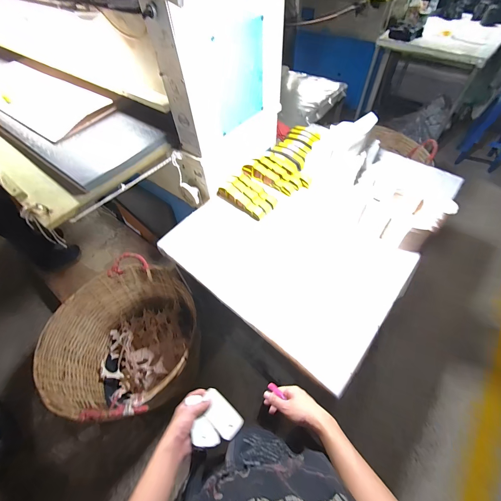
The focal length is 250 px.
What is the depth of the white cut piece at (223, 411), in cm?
58.0
